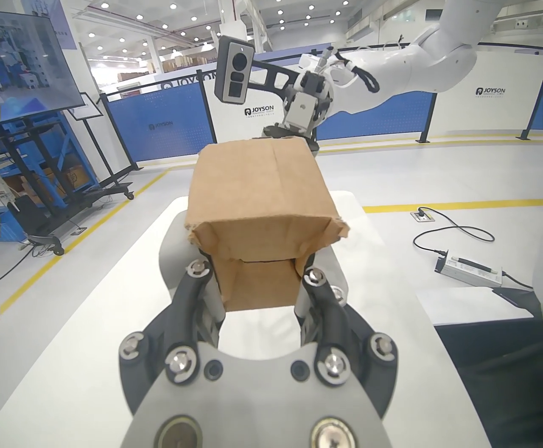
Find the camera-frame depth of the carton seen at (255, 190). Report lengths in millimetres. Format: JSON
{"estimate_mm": 99}
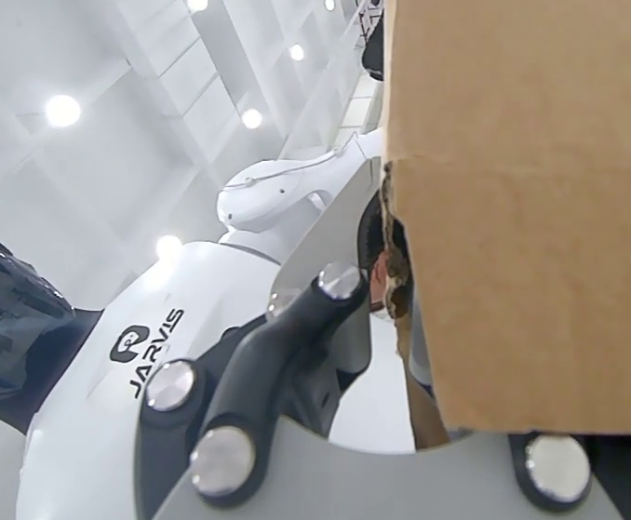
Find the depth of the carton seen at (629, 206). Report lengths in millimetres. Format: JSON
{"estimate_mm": 59}
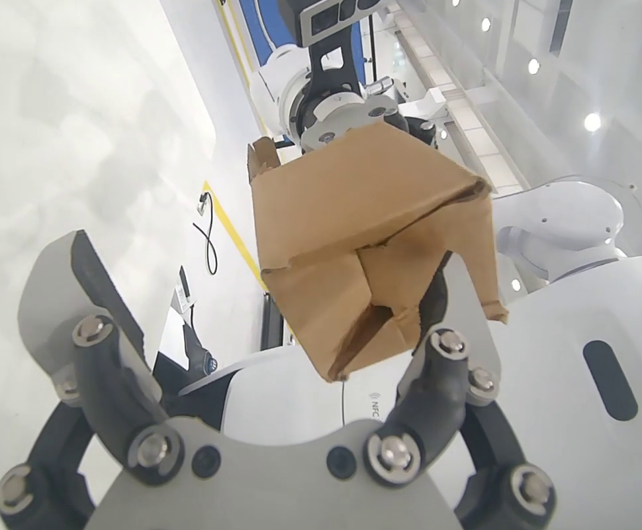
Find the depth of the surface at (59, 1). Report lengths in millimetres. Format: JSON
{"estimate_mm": 231}
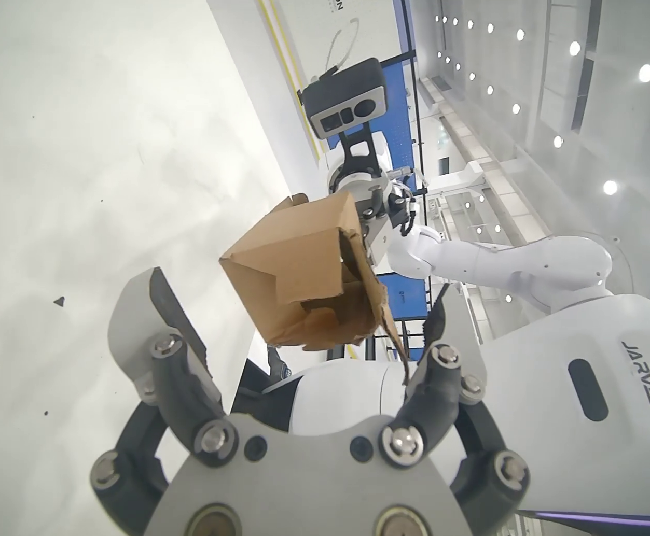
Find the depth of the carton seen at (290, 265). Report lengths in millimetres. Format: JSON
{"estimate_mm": 141}
